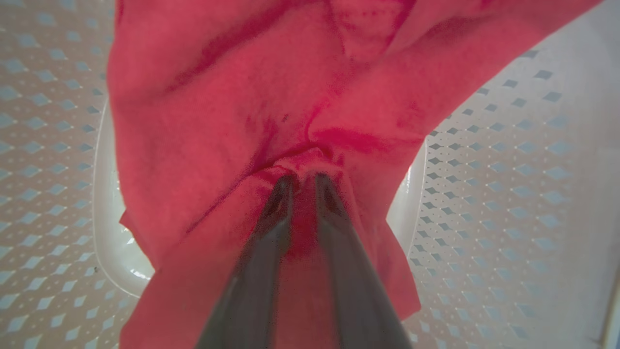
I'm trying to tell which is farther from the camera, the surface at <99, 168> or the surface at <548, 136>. The surface at <99, 168>
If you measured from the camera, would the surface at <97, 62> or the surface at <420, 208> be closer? The surface at <97, 62>
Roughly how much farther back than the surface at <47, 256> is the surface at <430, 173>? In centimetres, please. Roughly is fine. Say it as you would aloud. Eight centimetres
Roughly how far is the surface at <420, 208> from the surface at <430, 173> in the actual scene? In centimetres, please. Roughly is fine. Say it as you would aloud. Three centimetres
